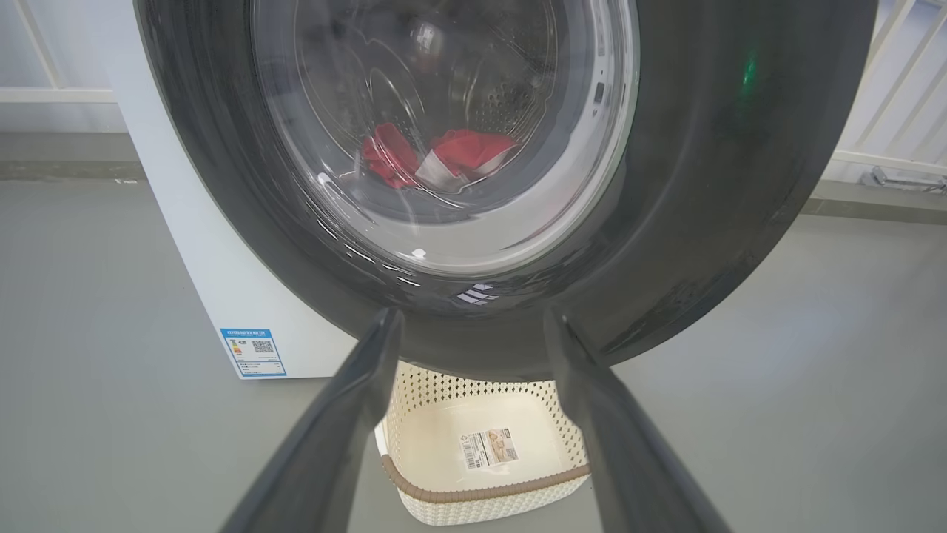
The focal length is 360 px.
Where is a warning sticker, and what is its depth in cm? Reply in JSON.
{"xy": [488, 446], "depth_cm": 52.2}
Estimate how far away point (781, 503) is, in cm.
48.1
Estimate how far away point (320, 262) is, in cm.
37.6
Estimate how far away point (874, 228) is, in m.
1.174
